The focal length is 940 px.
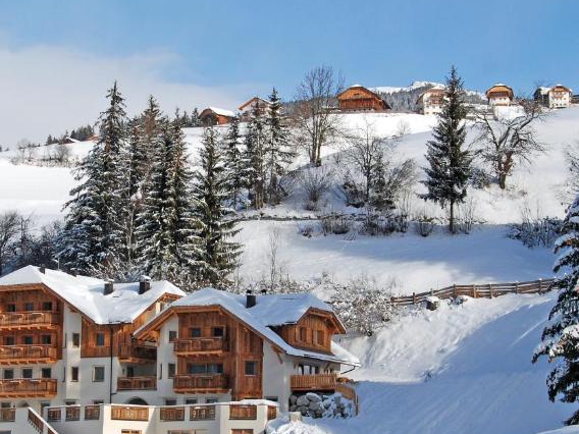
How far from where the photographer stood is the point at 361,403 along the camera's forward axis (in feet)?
159

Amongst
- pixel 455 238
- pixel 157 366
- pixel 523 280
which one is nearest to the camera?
pixel 157 366

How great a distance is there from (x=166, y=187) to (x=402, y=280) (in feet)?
58.2

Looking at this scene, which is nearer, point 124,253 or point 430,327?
point 430,327

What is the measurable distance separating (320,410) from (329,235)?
3311cm

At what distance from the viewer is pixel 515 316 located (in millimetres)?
55040

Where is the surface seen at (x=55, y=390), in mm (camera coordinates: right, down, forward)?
(-13045, 9700, 51834)

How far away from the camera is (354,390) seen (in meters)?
48.6

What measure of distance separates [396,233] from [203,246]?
63.9 ft

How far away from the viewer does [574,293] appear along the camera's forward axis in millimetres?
30417

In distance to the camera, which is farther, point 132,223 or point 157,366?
point 132,223

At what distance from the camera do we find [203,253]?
64.5 meters

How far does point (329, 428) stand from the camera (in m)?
42.8

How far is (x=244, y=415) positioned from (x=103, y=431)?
639 cm

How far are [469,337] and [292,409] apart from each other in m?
13.1

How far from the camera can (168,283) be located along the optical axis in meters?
55.9

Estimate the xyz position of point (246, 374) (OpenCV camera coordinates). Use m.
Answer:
(-2.25, 8.18, 48.87)

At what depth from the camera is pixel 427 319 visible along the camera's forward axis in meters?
57.8

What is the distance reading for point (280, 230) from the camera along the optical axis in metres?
79.0

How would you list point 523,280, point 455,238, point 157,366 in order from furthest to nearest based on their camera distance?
point 455,238, point 523,280, point 157,366

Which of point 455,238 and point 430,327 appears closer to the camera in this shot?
point 430,327

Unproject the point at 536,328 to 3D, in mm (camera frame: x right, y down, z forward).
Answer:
(13279, 6023, 51738)

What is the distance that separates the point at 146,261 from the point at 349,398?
2221 cm
